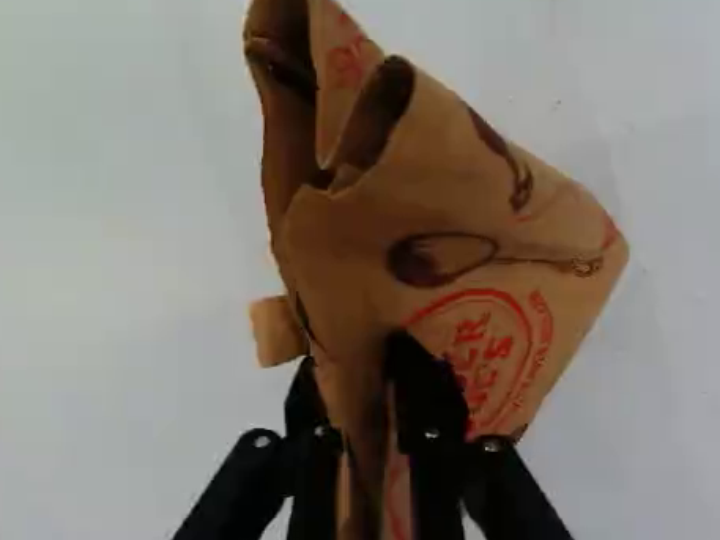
Query: From the camera, how far is pixel [538, 99], in cm? Return JSON.
Result: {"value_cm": 36.6}
Query: Which of pixel [194, 5] and pixel [68, 216] is at the greater distance from the camera? Return JSON.
Result: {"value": "pixel [68, 216]"}
Query: How far does pixel [125, 218] lie from the point of view of this shot, in cm? Return JSON.
Result: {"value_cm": 48.0}
Query: Report the point-to-point distance between pixel [125, 218] and pixel [654, 458]. Report lengths in cm. Return JSON.
Result: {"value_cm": 67.0}
Query: How far back from the lens is pixel [654, 458], in cm? Return JSON.
Result: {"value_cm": 37.8}
